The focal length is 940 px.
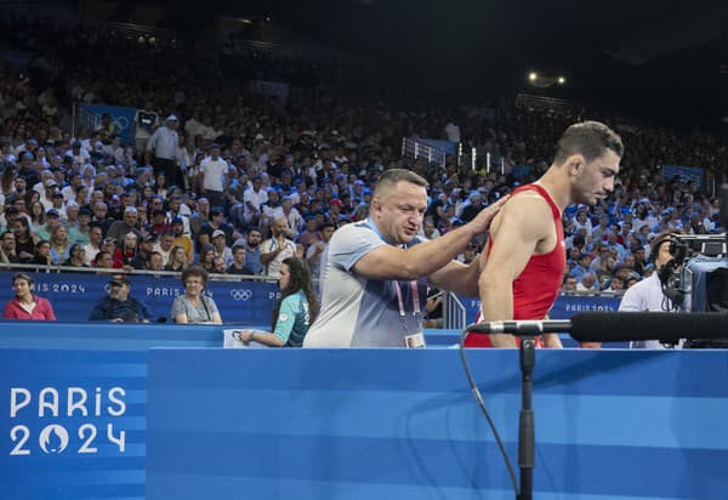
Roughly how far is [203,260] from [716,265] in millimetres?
9967

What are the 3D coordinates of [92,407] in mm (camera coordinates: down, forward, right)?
(900, 5379, -1554)

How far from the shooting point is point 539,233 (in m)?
3.27

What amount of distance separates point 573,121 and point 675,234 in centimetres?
2600

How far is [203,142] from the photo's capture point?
17.4 m

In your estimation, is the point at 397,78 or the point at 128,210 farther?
the point at 397,78

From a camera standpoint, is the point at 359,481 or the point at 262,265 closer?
the point at 359,481

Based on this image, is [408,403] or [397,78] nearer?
[408,403]

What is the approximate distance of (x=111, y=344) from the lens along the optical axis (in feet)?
21.1

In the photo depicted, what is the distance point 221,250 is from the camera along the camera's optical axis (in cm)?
1270

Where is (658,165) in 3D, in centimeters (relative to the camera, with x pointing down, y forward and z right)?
(-233, 2597, 814)

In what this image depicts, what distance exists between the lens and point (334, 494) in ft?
8.14

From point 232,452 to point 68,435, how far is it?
3022 mm

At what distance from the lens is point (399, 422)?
2.44 meters

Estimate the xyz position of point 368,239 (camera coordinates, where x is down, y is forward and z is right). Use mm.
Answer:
(-37, 3348, 15)

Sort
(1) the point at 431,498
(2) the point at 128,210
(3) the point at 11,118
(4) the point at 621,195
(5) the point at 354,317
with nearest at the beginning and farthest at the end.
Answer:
1. (1) the point at 431,498
2. (5) the point at 354,317
3. (2) the point at 128,210
4. (3) the point at 11,118
5. (4) the point at 621,195

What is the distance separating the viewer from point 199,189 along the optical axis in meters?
15.6

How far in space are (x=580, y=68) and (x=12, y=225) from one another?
23590mm

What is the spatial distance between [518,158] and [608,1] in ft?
18.3

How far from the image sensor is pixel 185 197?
1470cm

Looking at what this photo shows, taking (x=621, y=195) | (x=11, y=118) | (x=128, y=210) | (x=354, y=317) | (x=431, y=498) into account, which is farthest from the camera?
(x=621, y=195)

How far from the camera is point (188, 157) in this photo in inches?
655

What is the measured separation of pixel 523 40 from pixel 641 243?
13.9 metres
